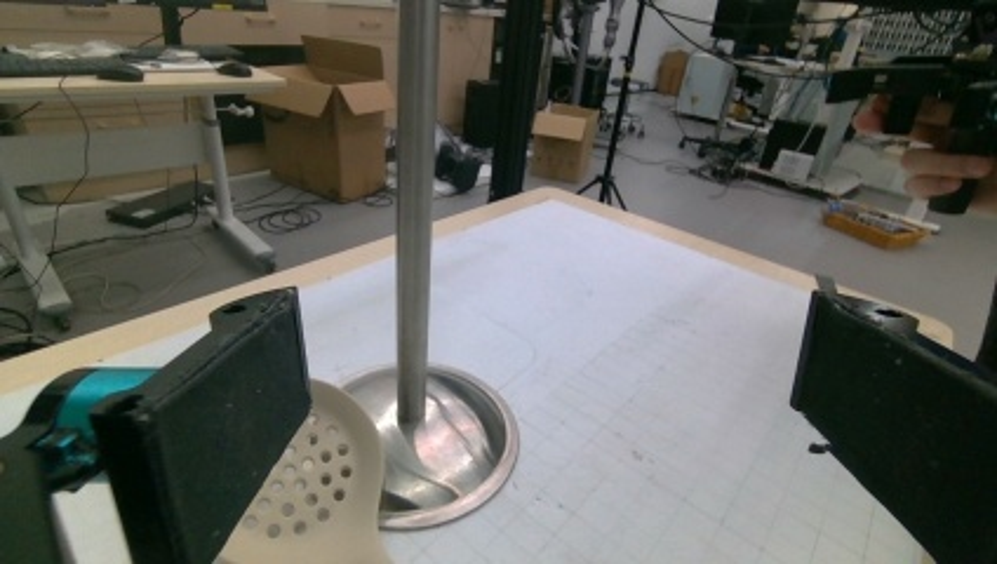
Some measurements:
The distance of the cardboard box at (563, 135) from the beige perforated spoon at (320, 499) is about 2.765 metres.
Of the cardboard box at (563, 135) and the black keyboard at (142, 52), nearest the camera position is the black keyboard.
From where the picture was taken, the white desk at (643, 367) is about 0.440 metres away.
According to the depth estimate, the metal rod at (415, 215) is 0.264 metres from the camera.
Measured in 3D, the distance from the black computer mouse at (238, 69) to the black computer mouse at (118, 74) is 0.308 metres.
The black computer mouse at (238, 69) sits 1.496 metres from the camera.
